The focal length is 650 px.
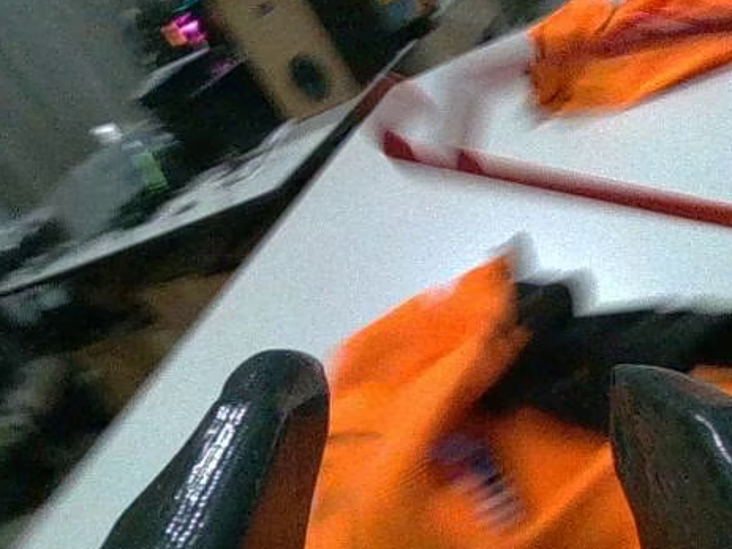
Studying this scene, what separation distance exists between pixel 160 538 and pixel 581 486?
14.6cm

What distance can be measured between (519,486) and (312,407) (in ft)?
0.499

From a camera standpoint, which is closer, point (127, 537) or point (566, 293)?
point (127, 537)

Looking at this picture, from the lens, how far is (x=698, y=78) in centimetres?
63.8

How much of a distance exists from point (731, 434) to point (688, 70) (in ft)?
2.209

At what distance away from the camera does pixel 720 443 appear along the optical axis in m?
0.068

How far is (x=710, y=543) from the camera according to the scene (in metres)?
0.066

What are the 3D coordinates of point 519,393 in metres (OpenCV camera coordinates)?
(0.058, 0.045, 0.237)

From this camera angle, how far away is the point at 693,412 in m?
0.074

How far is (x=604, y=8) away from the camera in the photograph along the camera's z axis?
763mm

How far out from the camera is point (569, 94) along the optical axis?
2.407 feet

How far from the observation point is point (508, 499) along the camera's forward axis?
21.7 cm

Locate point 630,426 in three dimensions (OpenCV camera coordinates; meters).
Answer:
(0.040, 0.023, 0.093)

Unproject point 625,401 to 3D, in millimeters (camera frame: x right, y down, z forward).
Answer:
(40, 19, 95)

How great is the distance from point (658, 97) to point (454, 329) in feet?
1.721

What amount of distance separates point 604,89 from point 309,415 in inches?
27.58

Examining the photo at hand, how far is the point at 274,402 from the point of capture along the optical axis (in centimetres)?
8.0

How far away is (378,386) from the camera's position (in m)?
0.263

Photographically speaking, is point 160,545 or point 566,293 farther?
point 566,293

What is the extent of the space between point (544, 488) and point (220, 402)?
16.3 centimetres
